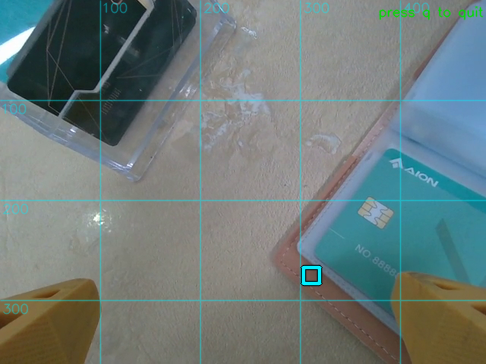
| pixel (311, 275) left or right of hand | right |
